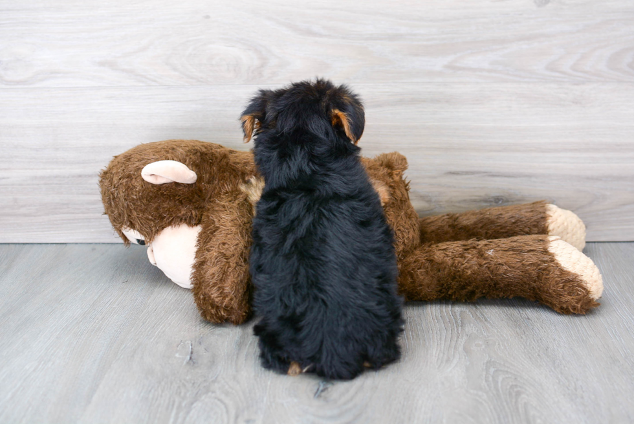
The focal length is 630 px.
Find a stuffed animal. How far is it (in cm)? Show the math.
Pixel: (429, 248)
Opposite edges: (103, 202), (596, 268)
Span in the image = √((596 − 103)² + (268 − 202)²) = 497 px
Actual span ≈ 47.9 cm
Depth = focal length × actual span ÷ span in the image = 630 × 47.9 ÷ 497 = 60.7 cm
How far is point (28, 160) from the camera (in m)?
0.74
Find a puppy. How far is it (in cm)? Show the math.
Pixel: (318, 237)
Opposite edges: (300, 84), (336, 377)
Span in the image = √((336 − 300)² + (377 − 84)²) = 295 px
Actual span ≈ 24.5 cm
Depth = focal length × actual span ÷ span in the image = 630 × 24.5 ÷ 295 = 52.3 cm
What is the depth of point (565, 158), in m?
0.71
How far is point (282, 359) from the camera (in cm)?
50.9
